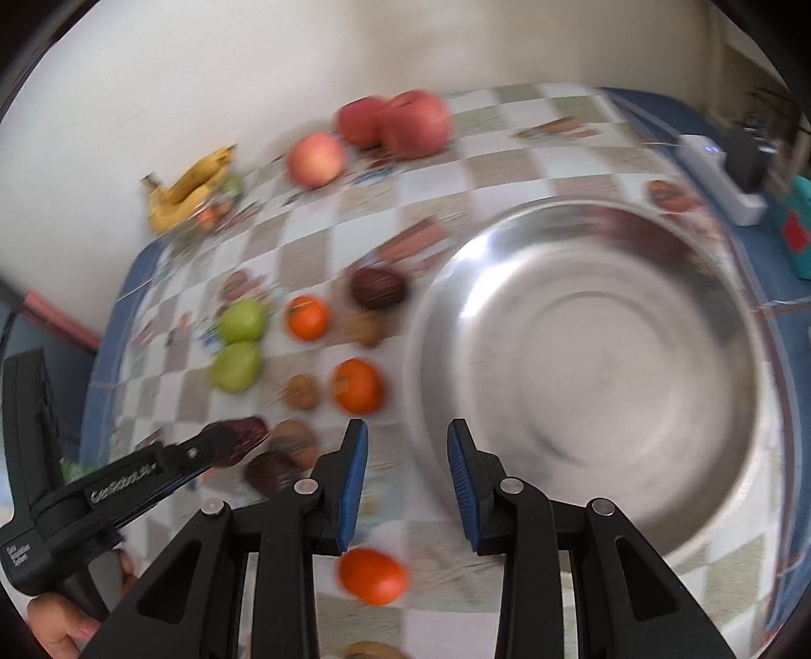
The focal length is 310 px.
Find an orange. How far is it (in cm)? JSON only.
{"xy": [370, 575], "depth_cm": 12.6}
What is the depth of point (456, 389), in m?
0.179
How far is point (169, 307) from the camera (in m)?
0.349
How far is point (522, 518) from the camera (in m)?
0.062
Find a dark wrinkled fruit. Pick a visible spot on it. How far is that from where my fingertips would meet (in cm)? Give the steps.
Where the fingertips would meet: pixel (406, 434), depth ≈ 12.9 cm
Dark wrinkled fruit: pixel (373, 287), depth ≈ 20.2 cm
Forward = object depth - fingertip depth = 20.2 - 12.9 = 7.3 cm
Right of the fingertips ≈ -2.1 cm
Down from the fingertips ≈ -7.7 cm
Straight-line distance = √(forward² + right² + down²) = √(7.3² + (-2.1)² + (-7.7)²) = 10.8 cm
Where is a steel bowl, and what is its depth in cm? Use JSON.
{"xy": [595, 351], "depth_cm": 16.2}
